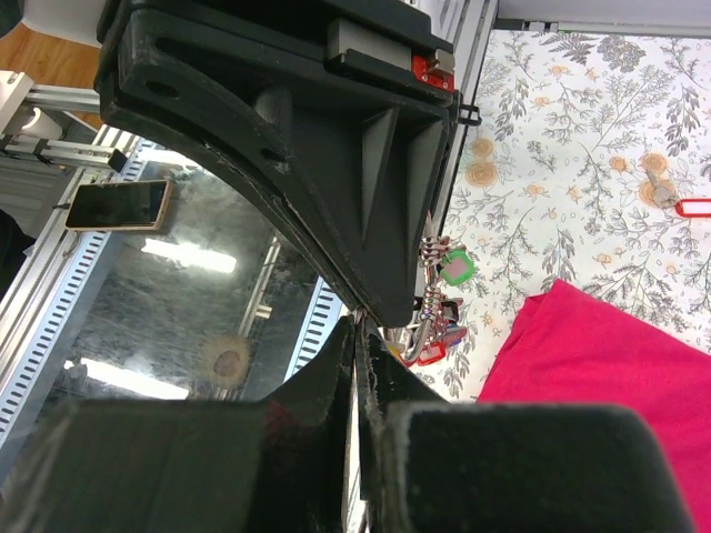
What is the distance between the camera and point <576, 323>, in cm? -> 44.4 centimeters
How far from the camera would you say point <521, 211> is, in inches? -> 20.7 inches
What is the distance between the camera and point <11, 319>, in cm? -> 61.3 centimeters
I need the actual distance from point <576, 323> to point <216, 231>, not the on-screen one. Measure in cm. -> 46.3 centimeters
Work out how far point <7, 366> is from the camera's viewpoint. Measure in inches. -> 23.1 inches
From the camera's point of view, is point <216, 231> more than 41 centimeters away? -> yes
